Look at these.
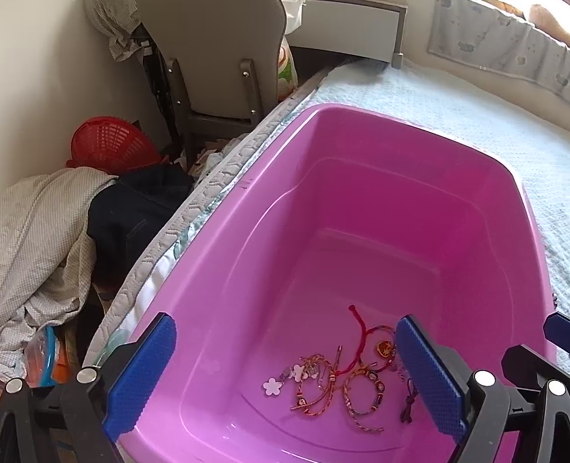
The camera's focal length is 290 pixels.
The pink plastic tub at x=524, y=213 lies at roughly 8 inches from the camera.
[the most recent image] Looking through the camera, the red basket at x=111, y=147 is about 30 inches away.
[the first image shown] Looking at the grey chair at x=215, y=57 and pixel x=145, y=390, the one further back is the grey chair at x=215, y=57.
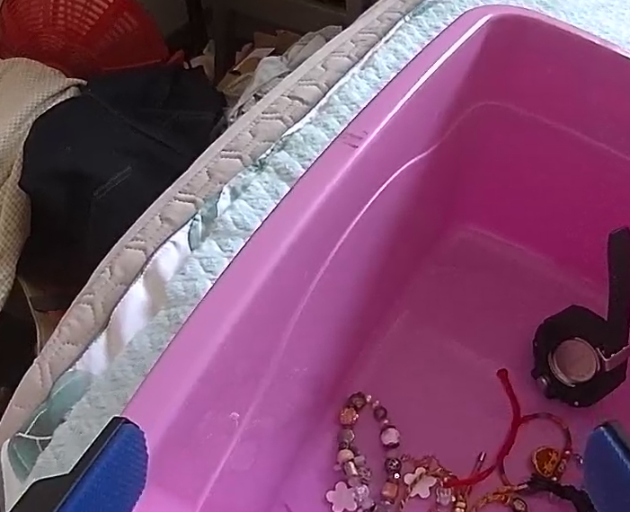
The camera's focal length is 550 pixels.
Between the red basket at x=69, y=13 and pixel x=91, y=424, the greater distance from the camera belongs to the red basket at x=69, y=13.
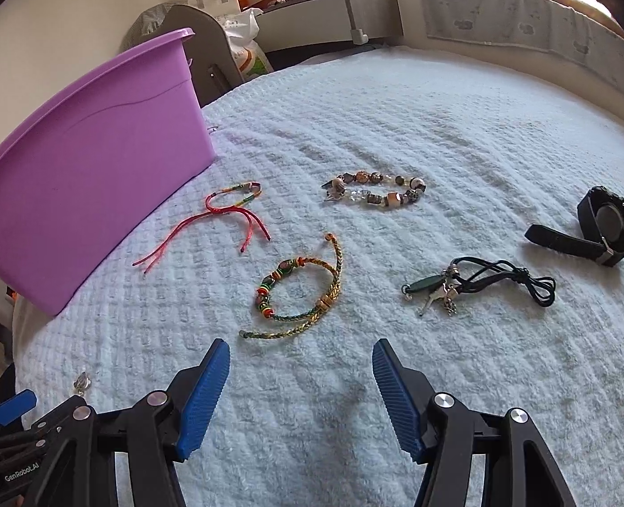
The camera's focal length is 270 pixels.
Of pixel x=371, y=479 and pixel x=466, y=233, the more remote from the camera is pixel x=466, y=233.
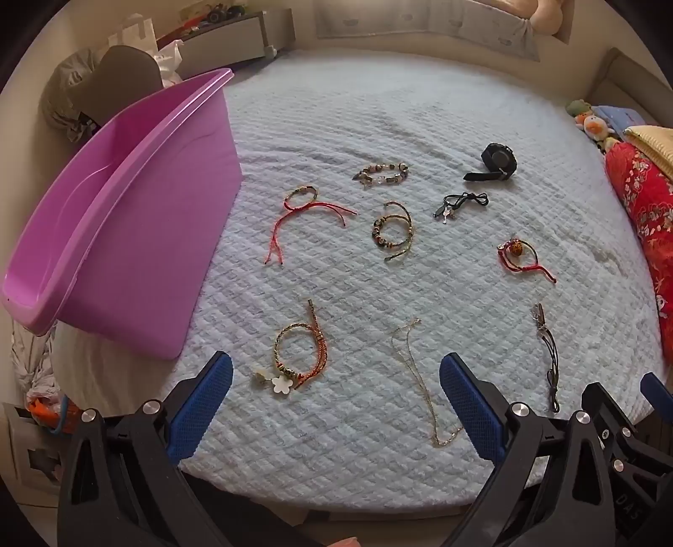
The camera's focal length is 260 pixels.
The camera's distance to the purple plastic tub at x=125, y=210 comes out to 5 inches.
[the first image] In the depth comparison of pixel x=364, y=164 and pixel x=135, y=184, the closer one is pixel x=364, y=164.
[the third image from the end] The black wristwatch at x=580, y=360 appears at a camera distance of 13 inches.
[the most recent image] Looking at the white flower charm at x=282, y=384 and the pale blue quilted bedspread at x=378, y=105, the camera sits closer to the white flower charm.
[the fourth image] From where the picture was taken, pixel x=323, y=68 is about 26 inches away.
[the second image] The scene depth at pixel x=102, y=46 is 32 inches.
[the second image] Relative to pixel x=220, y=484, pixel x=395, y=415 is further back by 5 inches.
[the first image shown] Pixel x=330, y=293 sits 14 inches from the camera.
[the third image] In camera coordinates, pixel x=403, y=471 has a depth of 3 inches.
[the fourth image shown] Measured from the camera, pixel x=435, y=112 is 19 inches away.
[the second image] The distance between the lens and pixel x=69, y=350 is 15 inches.
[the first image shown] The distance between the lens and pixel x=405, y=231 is 15 inches.
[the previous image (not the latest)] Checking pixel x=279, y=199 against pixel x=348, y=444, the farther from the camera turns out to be pixel x=279, y=199.
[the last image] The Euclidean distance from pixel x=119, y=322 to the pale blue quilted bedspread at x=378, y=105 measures 24 inches.
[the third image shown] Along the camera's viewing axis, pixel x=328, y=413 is 5 inches out.
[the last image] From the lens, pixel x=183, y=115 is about 6 inches away.
